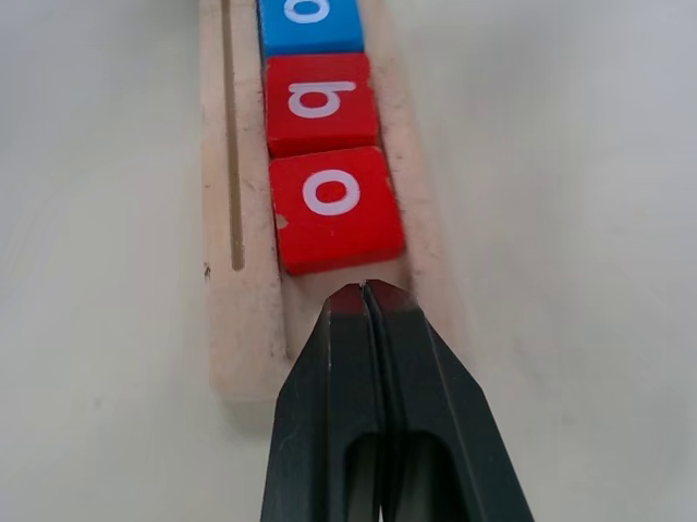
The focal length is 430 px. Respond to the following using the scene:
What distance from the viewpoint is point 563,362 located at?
110 mm

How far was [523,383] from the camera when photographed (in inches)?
4.27

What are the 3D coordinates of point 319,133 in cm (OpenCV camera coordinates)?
(-0.6, -3.3, 11.1)

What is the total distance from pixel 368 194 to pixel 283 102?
0.116 feet

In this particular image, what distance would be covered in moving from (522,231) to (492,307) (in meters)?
0.025

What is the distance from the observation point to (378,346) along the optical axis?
0.069 m

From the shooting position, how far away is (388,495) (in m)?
0.062

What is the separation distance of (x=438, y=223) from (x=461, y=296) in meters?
0.020

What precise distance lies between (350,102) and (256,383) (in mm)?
76

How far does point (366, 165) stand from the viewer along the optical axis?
0.356ft

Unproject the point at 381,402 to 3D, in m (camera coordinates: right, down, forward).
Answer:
(0.006, 0.020, 0.061)

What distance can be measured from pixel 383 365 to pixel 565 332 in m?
0.071

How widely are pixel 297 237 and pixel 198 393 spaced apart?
0.048 m

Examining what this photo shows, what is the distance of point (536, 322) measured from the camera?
11.4 centimetres

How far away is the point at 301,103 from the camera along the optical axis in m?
0.115

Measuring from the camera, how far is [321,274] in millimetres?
104

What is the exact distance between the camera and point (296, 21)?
12.6cm

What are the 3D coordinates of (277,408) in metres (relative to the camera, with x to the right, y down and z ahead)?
(-0.010, 0.024, 0.069)
